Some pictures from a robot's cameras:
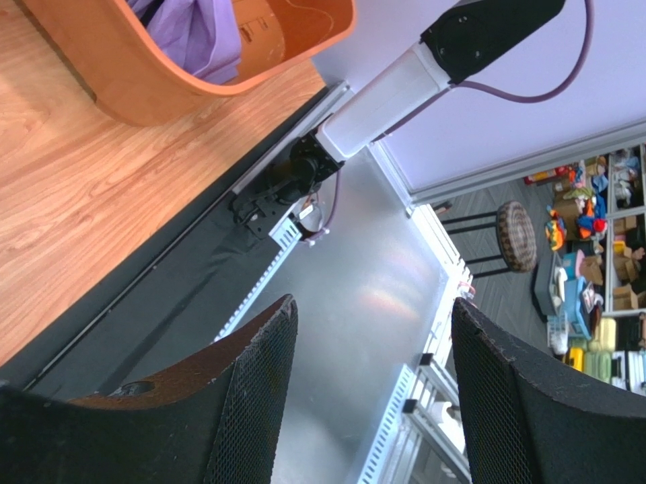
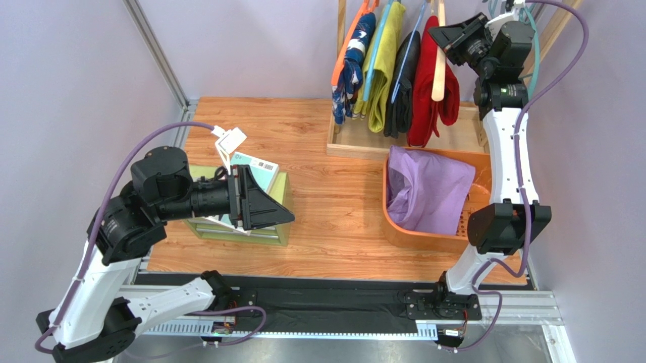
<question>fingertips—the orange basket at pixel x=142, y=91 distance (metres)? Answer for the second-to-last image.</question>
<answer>It measures 0.417 m.</answer>
